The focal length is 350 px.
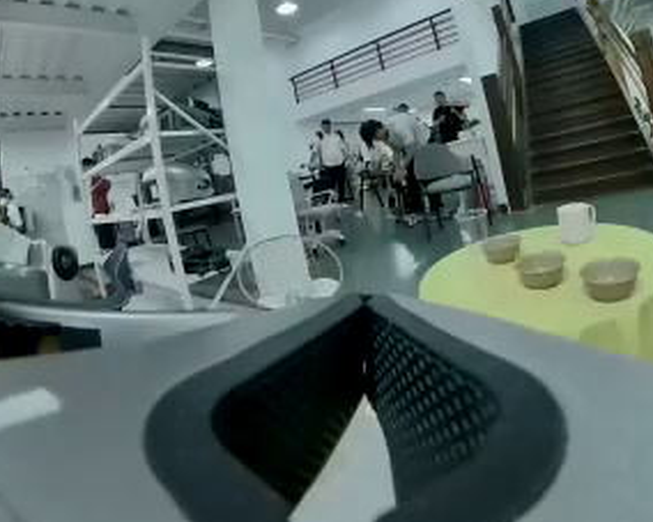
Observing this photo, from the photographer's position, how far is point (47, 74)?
3290mm

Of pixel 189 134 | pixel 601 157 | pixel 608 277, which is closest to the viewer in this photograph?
pixel 608 277

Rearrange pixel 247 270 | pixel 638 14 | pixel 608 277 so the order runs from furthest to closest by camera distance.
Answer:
pixel 638 14, pixel 247 270, pixel 608 277

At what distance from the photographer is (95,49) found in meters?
3.005

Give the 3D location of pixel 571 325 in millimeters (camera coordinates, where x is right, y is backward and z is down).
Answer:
(396, -528, 135)

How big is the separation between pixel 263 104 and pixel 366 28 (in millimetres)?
6316

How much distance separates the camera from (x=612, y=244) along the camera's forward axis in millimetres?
700

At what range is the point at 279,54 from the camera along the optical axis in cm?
770.7

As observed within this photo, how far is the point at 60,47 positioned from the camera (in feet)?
9.067

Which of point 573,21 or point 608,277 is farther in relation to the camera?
point 573,21

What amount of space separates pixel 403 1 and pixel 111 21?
6232 millimetres

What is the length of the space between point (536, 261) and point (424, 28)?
7.249 meters

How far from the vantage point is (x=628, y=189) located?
2255 mm

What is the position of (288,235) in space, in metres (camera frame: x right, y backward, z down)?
(-0.227, -2.125, -0.145)

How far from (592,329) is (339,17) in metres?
8.468

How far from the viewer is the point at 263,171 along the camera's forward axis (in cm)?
202.8

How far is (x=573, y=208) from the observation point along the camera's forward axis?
2.542ft

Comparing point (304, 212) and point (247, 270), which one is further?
point (304, 212)

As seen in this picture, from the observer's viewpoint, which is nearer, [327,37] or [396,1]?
[396,1]

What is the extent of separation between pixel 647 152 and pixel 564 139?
35.35 inches

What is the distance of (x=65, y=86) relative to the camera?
361.8 centimetres

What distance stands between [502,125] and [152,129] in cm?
273.0

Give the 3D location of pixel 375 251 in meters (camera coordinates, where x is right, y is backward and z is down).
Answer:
(0.423, -3.072, -0.069)
